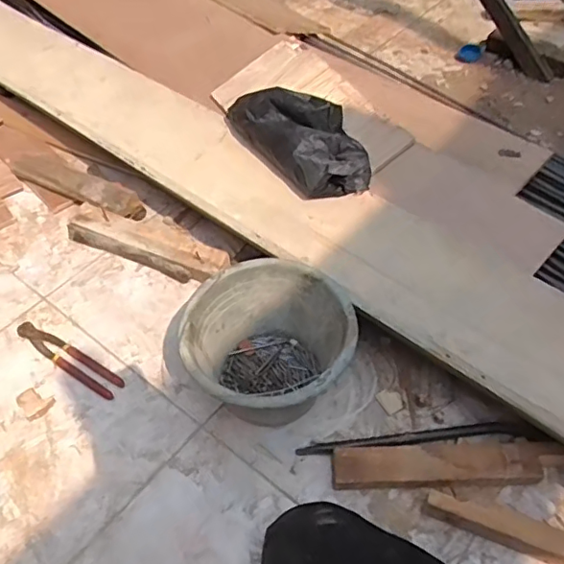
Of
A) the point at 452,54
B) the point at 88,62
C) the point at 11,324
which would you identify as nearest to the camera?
the point at 11,324

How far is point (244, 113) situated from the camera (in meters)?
1.10

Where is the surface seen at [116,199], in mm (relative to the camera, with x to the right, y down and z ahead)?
(-328, -163, 1121)

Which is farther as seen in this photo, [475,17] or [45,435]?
[475,17]

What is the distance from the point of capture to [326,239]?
102.3 centimetres

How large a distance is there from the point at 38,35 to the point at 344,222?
1.01 metres

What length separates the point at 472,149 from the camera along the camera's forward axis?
43.23 inches

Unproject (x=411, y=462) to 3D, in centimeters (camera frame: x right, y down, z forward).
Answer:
(18.2, 25.4, 79.6)

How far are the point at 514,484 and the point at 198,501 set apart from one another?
0.45 m

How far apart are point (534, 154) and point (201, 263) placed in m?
0.65

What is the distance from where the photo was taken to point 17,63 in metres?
1.42

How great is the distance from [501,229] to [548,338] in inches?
8.76

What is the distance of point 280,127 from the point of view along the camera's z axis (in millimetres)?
1050

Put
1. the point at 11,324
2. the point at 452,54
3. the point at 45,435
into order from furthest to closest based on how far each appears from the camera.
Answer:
1. the point at 452,54
2. the point at 11,324
3. the point at 45,435

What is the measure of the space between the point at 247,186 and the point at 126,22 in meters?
0.64

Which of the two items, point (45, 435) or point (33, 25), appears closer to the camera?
point (45, 435)

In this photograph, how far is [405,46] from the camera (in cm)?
154.8

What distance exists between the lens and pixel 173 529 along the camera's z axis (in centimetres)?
77.0

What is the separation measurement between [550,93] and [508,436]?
38.36 inches

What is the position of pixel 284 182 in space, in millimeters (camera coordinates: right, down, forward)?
(5, -188, 1071)

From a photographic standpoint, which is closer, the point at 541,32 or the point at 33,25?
the point at 33,25

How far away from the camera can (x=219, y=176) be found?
113.8 cm

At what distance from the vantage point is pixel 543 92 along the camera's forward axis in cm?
142.1
